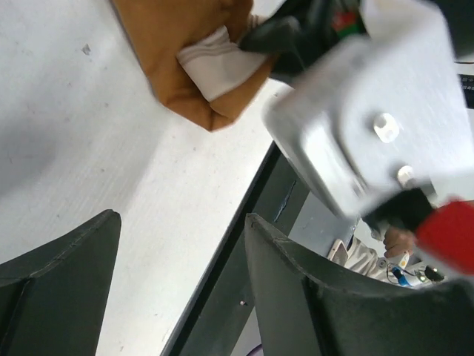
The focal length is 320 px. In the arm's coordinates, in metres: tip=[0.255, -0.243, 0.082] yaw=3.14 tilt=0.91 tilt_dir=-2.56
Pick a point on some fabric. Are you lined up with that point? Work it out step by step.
Fabric: at (168, 25)
Where the gripper would land, going straight down: (95, 174)
Gap right in the picture ~ 0.050 m
Gap up in the picture ~ 0.082 m
Picture right, in the arm's axes = (cos(yaw), sin(yaw)) = (cos(3.14), sin(3.14)) = (-1.000, 0.002)
Picture up, in the arm's axes = (-sin(yaw), cos(yaw)) = (-0.002, -1.000)
Move = gap right * picture right + gap up * picture up = 0.050 * (-1.000, 0.002) + 0.082 * (-0.002, -1.000) = (-0.050, -0.082) m
New position = tip + move = (0.255, -0.243) + (-0.050, -0.082) = (0.205, -0.325) m
Length of the move = sqrt((-0.050)**2 + (-0.082)**2) = 0.096 m
Lined up (within 0.02 m)? 0.096 >= 0.02, so no
